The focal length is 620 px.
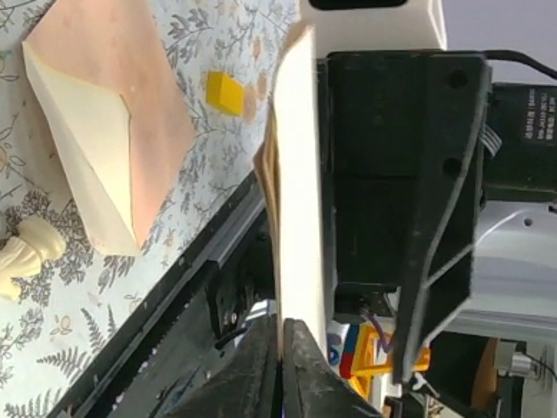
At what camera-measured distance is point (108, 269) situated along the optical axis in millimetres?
376

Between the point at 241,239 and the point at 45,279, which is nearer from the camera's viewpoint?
the point at 45,279

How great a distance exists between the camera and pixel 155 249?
0.432 meters

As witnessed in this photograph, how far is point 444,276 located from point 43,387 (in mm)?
216

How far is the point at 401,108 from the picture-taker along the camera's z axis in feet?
0.826

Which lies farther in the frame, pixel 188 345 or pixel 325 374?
pixel 188 345

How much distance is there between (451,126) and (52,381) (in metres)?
0.245

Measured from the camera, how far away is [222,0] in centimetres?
51.7

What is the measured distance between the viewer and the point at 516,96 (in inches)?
12.52

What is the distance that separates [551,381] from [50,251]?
102.9cm

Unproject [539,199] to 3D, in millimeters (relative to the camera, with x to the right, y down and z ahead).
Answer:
(144, -5, 339)

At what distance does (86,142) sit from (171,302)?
0.546 ft

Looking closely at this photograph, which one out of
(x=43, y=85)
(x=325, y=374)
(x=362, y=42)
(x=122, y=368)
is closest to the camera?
(x=325, y=374)

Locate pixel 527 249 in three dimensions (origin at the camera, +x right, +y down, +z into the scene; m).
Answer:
(0.163, 0.027, 0.398)

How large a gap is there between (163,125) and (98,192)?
0.343 ft

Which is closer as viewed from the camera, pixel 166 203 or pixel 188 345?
pixel 166 203

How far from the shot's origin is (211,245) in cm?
53.0

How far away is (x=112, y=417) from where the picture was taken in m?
0.391

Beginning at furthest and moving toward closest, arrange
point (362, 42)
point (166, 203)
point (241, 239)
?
point (241, 239), point (166, 203), point (362, 42)

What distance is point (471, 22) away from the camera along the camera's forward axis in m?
0.756

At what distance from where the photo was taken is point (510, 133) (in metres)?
0.313

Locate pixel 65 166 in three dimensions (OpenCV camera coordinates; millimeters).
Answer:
(-109, -21, 319)

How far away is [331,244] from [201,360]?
0.971 ft
